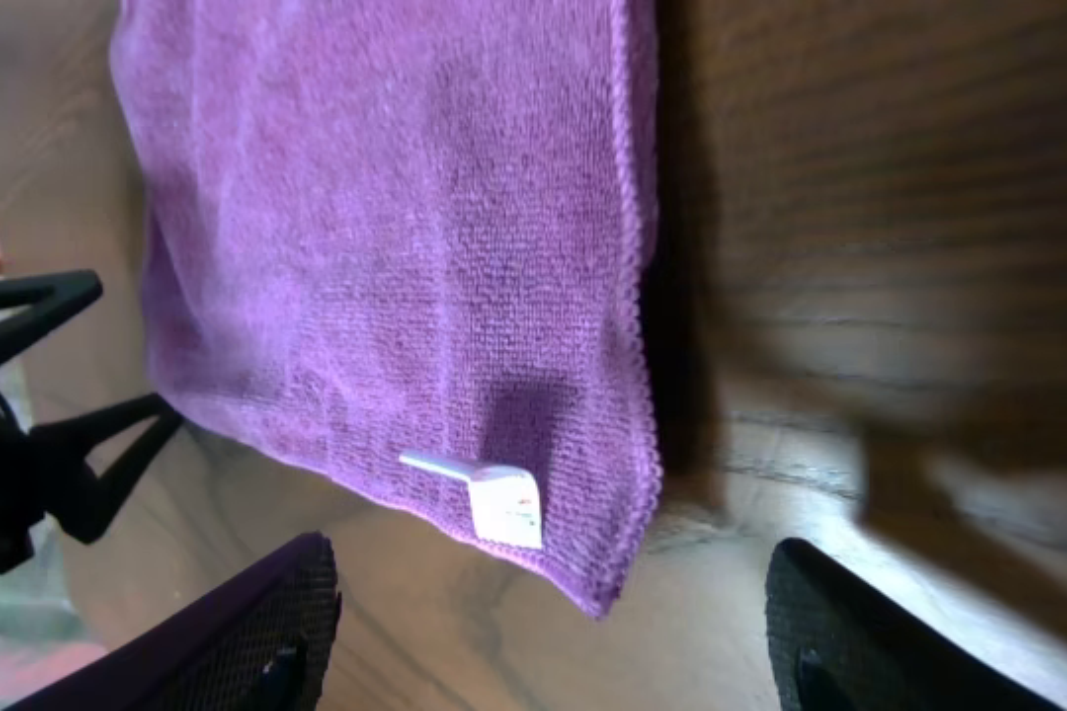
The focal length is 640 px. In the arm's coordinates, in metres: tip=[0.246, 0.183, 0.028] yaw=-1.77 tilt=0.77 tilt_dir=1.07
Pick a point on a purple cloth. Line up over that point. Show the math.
Purple cloth: at (398, 145)
Going straight down, the gripper lands at: (648, 525)
Error right in the image: about -0.086 m
Error up in the image: about 0.070 m
Image right, in the arm's axes = (cos(yaw), sin(yaw)) = (cos(-1.77), sin(-1.77)) = (-0.198, -0.980)
Image up, in the arm's axes = (-sin(yaw), cos(yaw)) = (0.980, -0.198)
Move = error right * image right + error up * image up = -0.086 * (-0.198, -0.980) + 0.070 * (0.980, -0.198) = (0.086, 0.070) m
Goal = tip + move = (0.246, 0.183) + (0.086, 0.070) = (0.332, 0.253) m
Distance to move = sqrt(0.086^2 + 0.070^2) = 0.111 m
Lined up before moving (within 0.02 m)? 0.111 >= 0.02, so no
